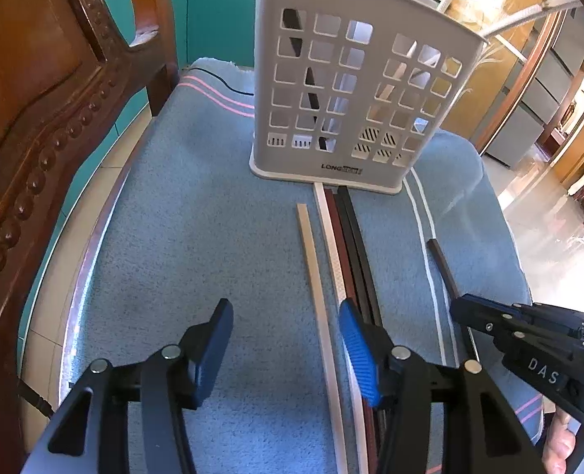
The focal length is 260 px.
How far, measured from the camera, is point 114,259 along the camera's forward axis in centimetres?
12.2

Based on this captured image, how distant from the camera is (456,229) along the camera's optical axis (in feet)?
0.649

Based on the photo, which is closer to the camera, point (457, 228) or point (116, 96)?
point (116, 96)

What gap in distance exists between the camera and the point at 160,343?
0.377 feet

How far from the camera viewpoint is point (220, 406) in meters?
0.106

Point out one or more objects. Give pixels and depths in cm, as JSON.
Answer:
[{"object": "basket", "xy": [357, 98], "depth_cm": 13.8}, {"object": "cloth", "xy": [196, 239], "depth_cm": 15.4}]

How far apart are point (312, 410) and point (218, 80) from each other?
0.299 metres

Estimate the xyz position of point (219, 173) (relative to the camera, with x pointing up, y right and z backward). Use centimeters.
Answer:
(4.9, -5.6, -18.7)

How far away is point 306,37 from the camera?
105mm

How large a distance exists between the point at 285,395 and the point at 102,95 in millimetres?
211

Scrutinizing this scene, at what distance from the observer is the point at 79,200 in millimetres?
630

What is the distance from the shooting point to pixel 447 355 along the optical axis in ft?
0.449

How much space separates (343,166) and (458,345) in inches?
6.35

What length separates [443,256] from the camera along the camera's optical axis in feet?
0.578

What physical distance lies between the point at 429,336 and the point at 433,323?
0.035 feet

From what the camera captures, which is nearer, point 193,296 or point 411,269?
point 193,296

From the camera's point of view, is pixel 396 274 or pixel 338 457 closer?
pixel 338 457

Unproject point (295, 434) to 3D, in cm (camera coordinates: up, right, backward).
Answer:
(-10.3, 0.3, -10.4)
